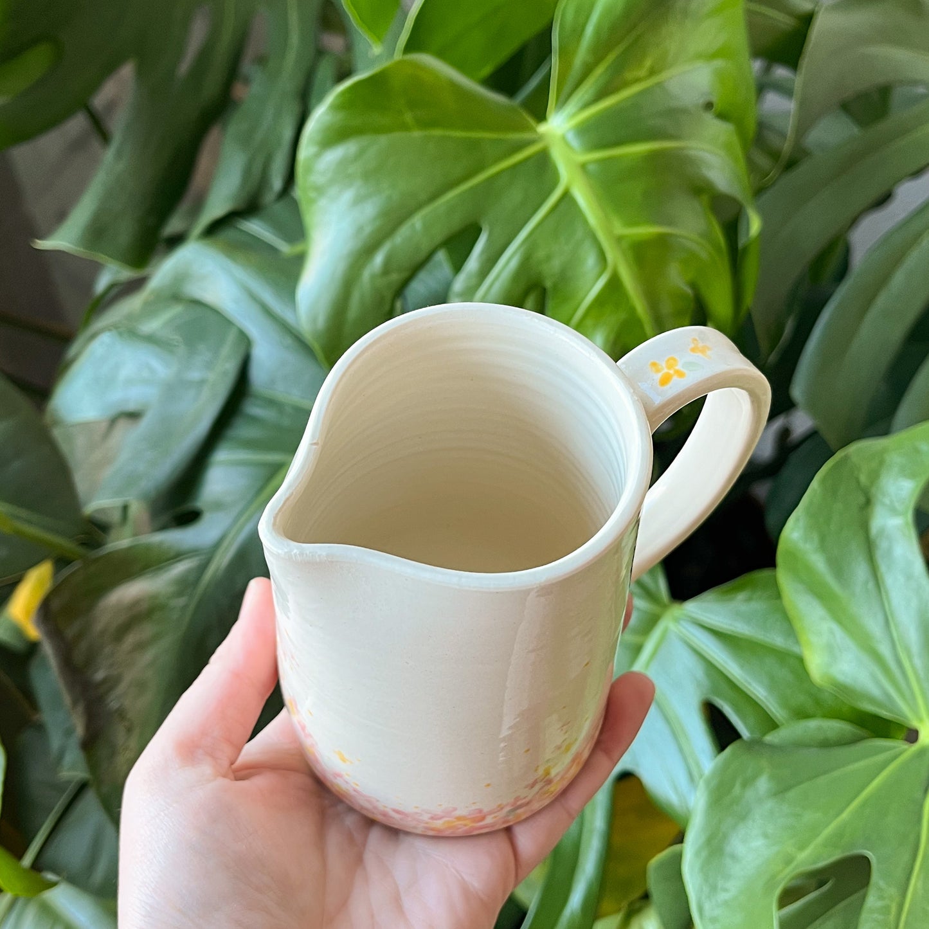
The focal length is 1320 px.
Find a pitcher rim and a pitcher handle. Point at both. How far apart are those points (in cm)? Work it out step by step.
Pitcher rim: at (456, 574), depth ≈ 28.0 cm
Pitcher handle: at (710, 438), depth ≈ 37.2 cm
Offset across the image ≈ 7.8 cm
Depth offset = 37.2 - 28.0 = 9.2 cm
Total distance = √(offset across the image² + depth offset²) = √(7.8² + 9.2²) = 12.1 cm
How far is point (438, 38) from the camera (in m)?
0.43
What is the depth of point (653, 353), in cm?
32.7
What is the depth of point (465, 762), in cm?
32.1
